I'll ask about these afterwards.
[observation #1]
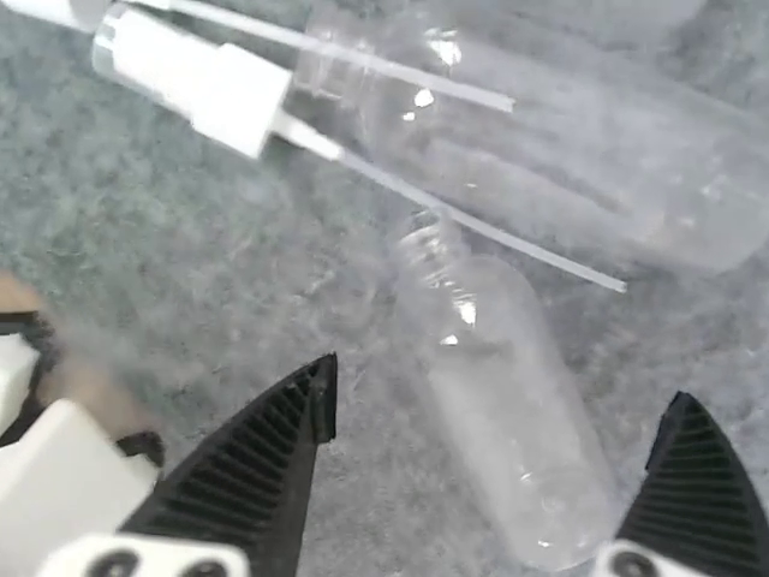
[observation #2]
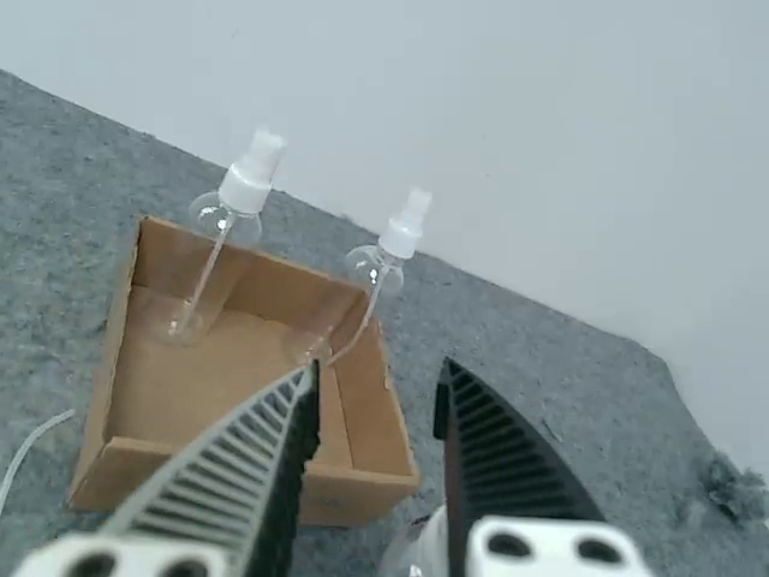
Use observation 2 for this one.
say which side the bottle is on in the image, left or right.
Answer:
Left.
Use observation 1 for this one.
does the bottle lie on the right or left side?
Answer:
Right.
